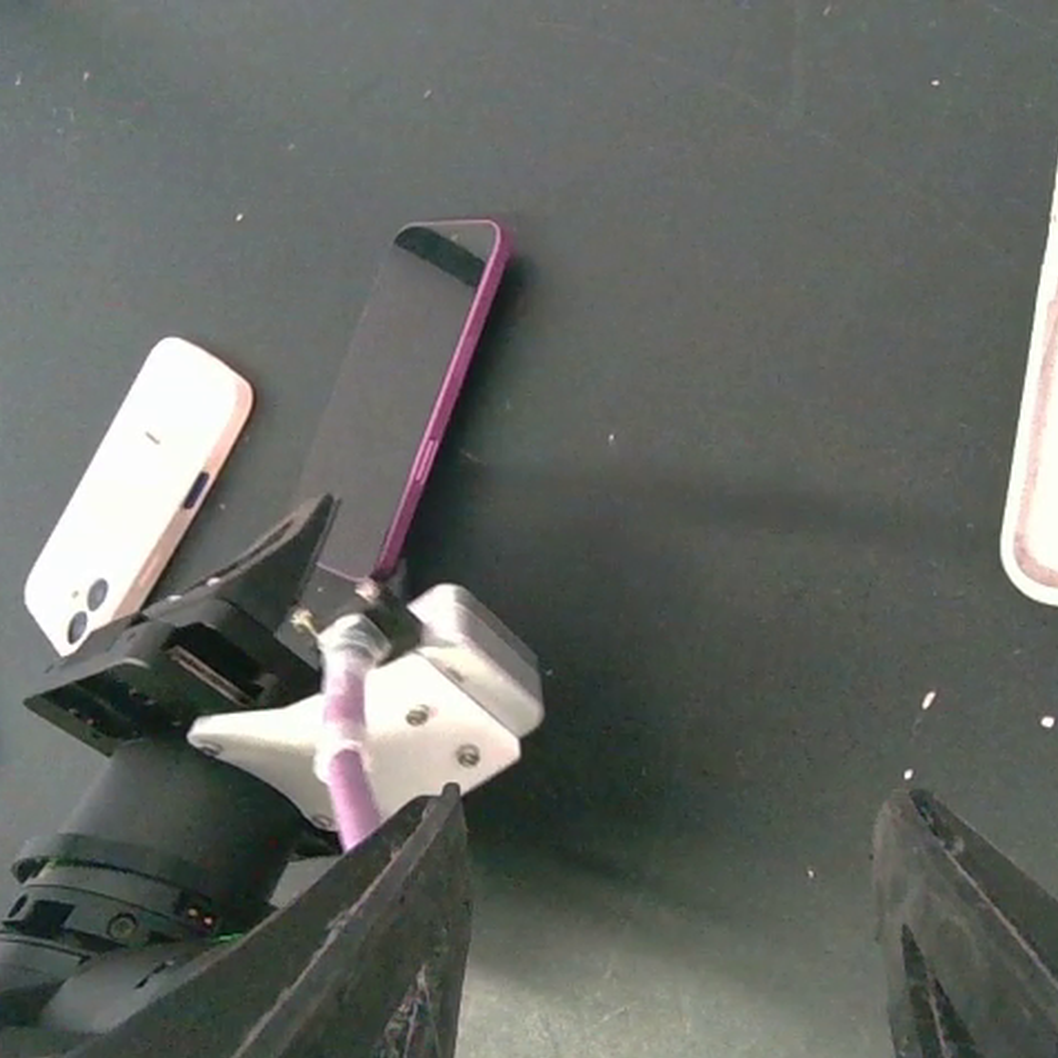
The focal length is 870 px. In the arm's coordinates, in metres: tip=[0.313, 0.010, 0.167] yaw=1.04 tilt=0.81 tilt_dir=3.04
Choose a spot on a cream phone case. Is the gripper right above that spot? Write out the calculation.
Cream phone case: pixel (174, 432)
Spot straight below the gripper: (905, 802)
Offset right in the image ≈ -0.313 m
Offset up in the image ≈ 0.160 m
Image right, in the arm's axes = (cos(yaw), sin(yaw)) = (cos(1.04), sin(1.04)) = (0.506, 0.862)
Image up, in the arm's axes = (-sin(yaw), cos(yaw)) = (-0.862, 0.506)
Move = offset right * image right + offset up * image up = -0.313 * (0.506, 0.862) + 0.160 * (-0.862, 0.506) = (-0.296, -0.189) m
New position = tip + move = (0.313, 0.010) + (-0.296, -0.189) = (0.017, -0.179) m
Distance to move = sqrt((-0.296)^2 + (-0.189)^2) = 0.351 m
Lined up (within 0.02 m)? 0.351 >= 0.02, so no
